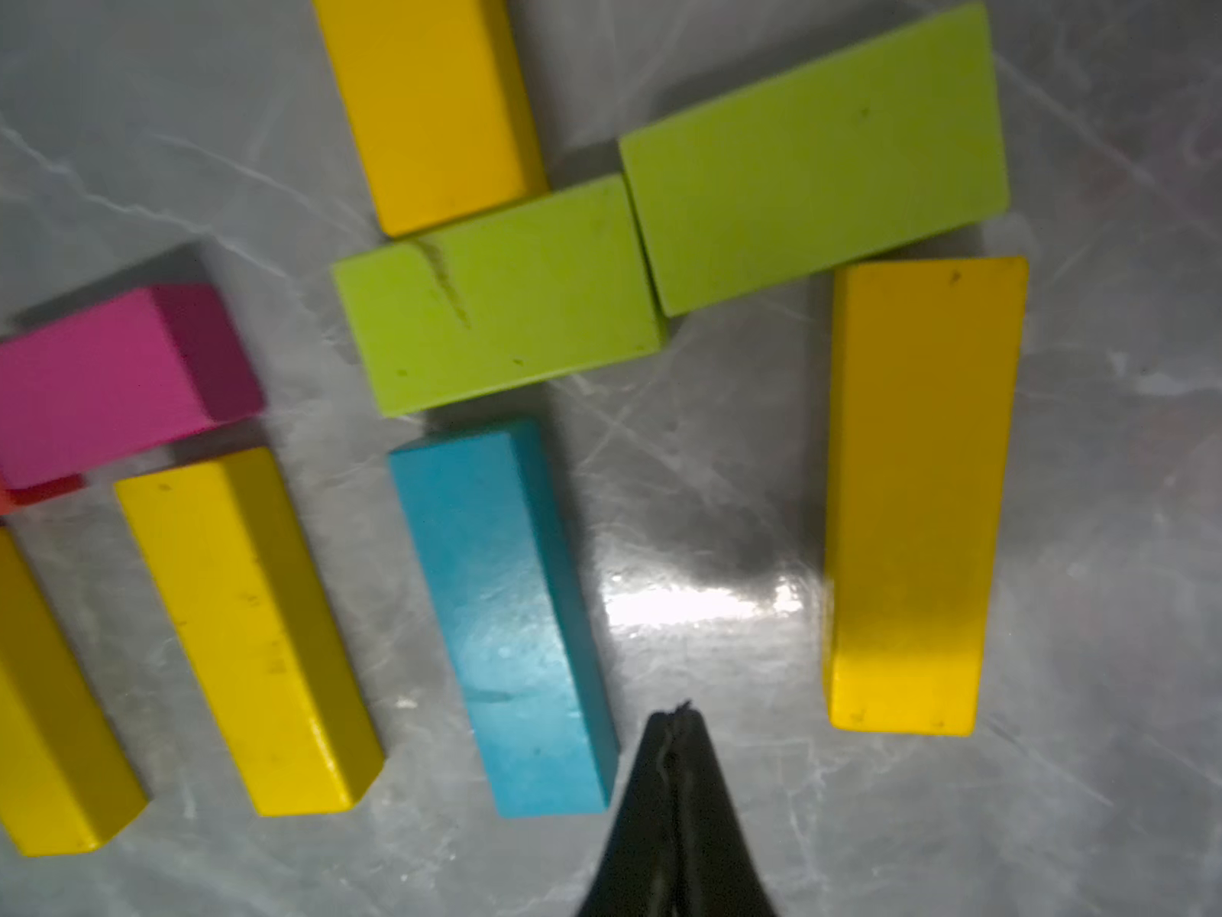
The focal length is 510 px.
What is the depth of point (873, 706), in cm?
10.8
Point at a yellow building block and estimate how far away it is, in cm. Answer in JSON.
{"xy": [921, 493], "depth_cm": 9.5}
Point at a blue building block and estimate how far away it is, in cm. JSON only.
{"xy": [499, 610], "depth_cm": 11.4}
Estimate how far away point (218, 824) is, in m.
0.16
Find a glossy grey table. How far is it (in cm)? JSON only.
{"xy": [1175, 557], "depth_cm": 10.8}
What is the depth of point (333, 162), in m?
0.11
